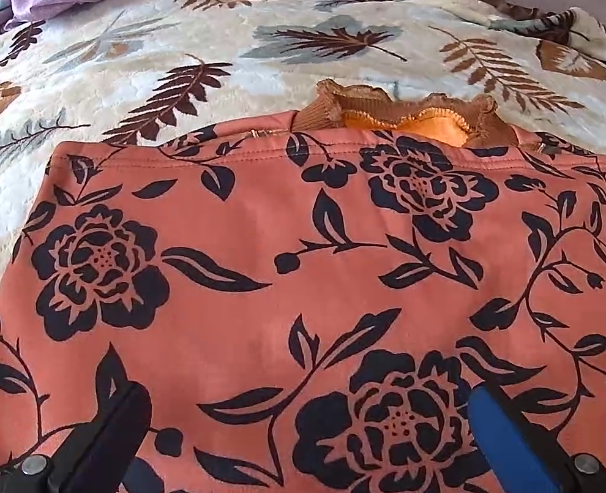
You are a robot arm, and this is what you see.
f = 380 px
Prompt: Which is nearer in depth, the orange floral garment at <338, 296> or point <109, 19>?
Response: The orange floral garment at <338, 296>

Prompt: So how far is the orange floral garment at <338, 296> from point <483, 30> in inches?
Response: 16.5 inches

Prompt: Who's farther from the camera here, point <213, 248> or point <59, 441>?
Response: Point <213, 248>

